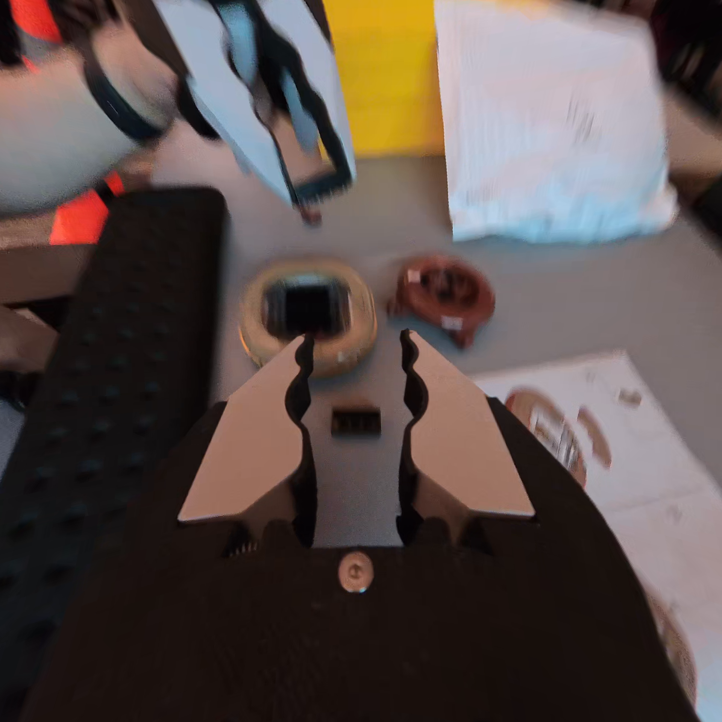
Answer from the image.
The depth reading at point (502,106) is 0.271 meters.
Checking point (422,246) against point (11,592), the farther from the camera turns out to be point (422,246).
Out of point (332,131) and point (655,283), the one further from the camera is point (655,283).
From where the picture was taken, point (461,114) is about 0.270 meters away.
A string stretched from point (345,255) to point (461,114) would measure 0.161 meters.
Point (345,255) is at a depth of 0.283 meters.
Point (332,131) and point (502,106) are 0.210 meters apart.
